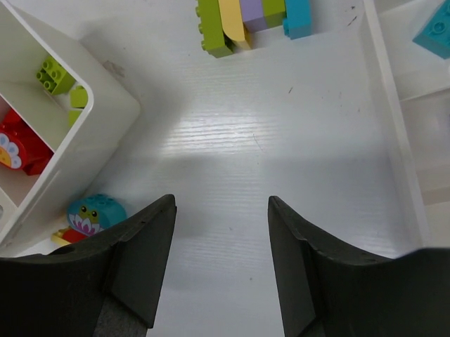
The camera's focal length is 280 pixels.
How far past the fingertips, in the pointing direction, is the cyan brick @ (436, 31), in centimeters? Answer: 13.7 cm
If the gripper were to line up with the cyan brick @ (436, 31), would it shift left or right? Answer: right
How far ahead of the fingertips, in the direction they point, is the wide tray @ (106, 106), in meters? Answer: 0.119 m
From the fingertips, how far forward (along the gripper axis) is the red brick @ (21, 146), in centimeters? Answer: 12.0 cm
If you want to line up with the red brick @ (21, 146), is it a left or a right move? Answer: left
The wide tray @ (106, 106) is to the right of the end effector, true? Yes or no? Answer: no
